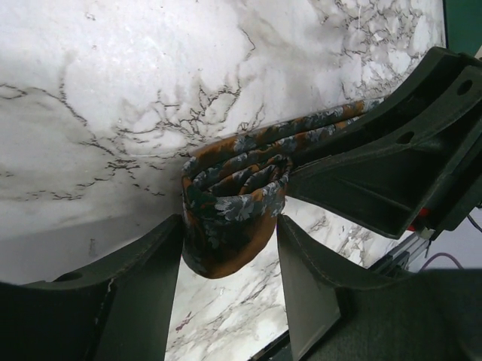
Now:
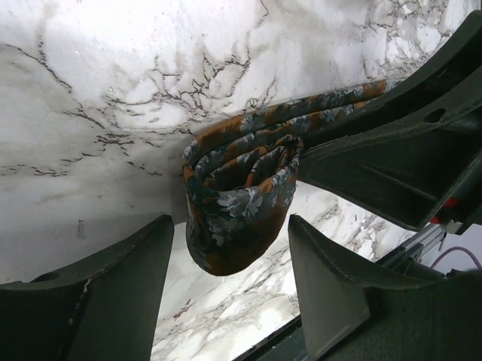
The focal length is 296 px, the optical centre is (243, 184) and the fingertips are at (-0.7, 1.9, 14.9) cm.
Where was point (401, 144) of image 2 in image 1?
[378, 162]
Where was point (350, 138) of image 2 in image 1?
[334, 157]
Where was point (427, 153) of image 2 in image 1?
[400, 167]
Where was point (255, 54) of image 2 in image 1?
[245, 83]
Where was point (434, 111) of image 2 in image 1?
[405, 134]
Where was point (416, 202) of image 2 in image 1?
[393, 213]
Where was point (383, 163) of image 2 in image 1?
[362, 177]
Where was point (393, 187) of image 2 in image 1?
[373, 200]
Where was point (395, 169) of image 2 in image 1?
[373, 182]
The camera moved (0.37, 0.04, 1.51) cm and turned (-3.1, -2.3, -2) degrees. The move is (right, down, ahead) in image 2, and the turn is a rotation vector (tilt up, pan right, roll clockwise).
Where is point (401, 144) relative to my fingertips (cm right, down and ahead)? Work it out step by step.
In image 1: (378, 162)
Lens distortion: small
Corrected for the turn = (378, 162) rotated by (3.1, 2.3, 2) degrees = (394, 150)
Shift in x = 394 - 401 = -7 px, too small to triangulate
Depth ≈ 14.8 cm
Right of the camera = (x - centre x) × depth / focal length = (401 - 243) × 14.8 / 296 = 7.9 cm
Down from the camera = (y - centre y) × depth / focal length = (144 - 184) × 14.8 / 296 = -2.0 cm
Offset = (right, down, depth) - fingertips = (7.9, -2.0, 14.8) - (-0.7, 1.9, 14.9) = (8.6, -3.9, -0.1) cm
Would the fingertips close on that exact spot? no
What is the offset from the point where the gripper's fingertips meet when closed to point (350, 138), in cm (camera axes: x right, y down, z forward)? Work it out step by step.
In image 1: (334, 157)
Lens distortion: small
Corrected for the turn = (334, 157) rotated by (3.1, 2.3, 2) degrees = (349, 144)
Shift in y = 144 - 138 = 6 px, too small to triangulate
Depth ≈ 16.0 cm
Right of the camera = (x - centre x) × depth / focal length = (350 - 243) × 16.0 / 296 = 5.8 cm
Down from the camera = (y - centre y) × depth / focal length = (138 - 184) × 16.0 / 296 = -2.5 cm
Offset = (right, down, depth) - fingertips = (5.8, -2.5, 16.0) - (-0.7, 1.9, 14.9) = (6.5, -4.4, 1.1) cm
Would the fingertips close on that exact spot? no
